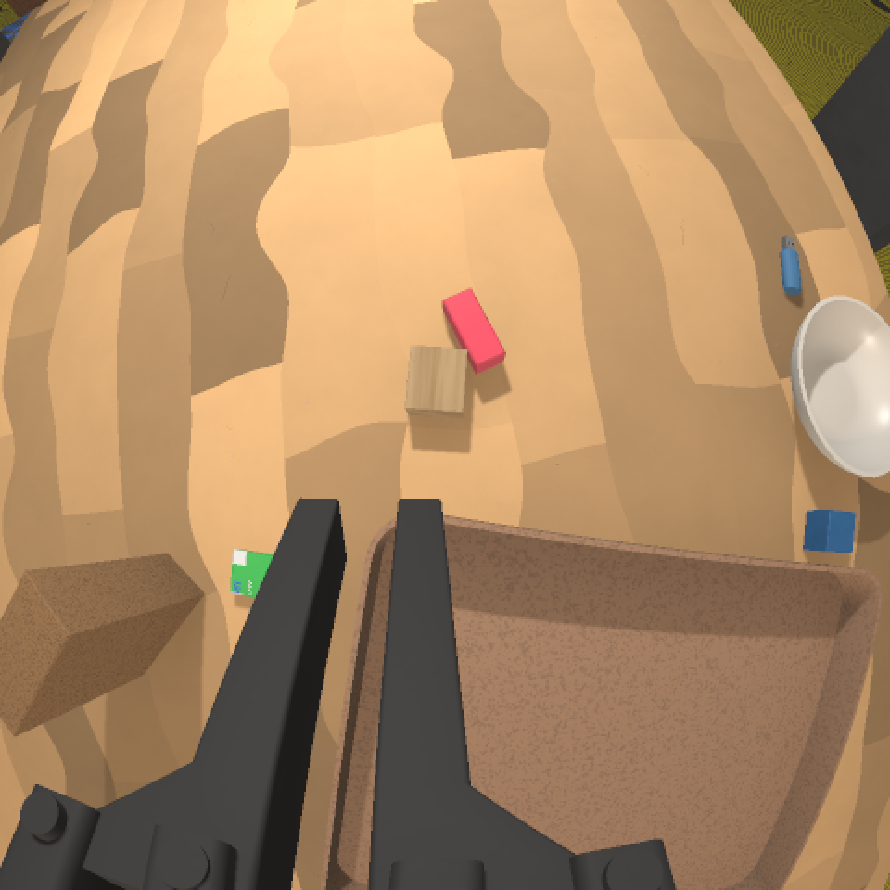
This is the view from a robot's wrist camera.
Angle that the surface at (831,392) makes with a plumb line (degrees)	90
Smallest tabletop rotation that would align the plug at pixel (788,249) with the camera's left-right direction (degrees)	80
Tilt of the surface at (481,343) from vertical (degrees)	89
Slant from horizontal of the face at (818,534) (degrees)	88
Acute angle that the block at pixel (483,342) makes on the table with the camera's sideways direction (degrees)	65
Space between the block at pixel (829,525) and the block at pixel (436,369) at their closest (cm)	22.0
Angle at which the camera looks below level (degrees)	83
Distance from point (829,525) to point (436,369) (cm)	24.2
